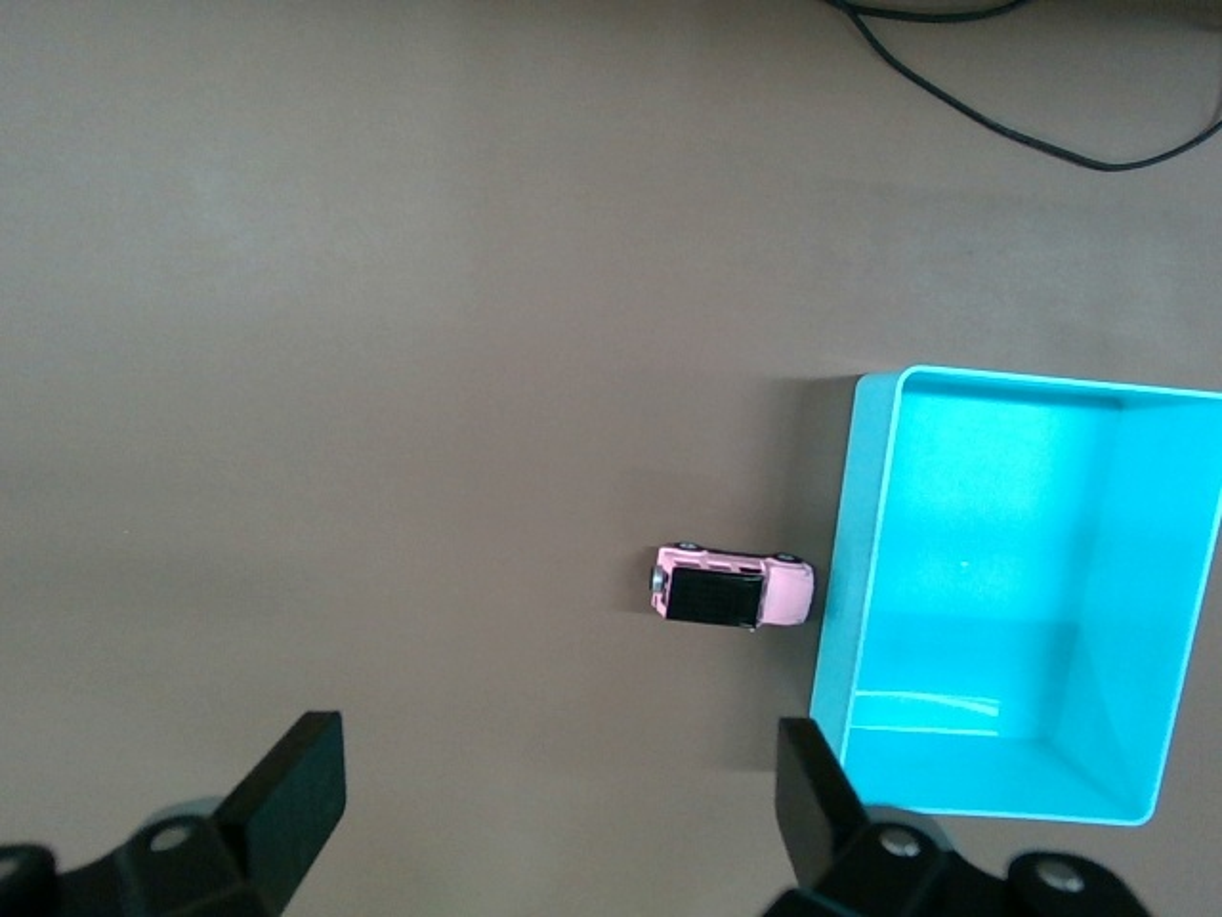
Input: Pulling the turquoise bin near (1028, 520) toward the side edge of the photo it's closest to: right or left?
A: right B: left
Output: A
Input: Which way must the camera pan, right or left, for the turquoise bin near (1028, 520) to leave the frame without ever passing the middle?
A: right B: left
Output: B
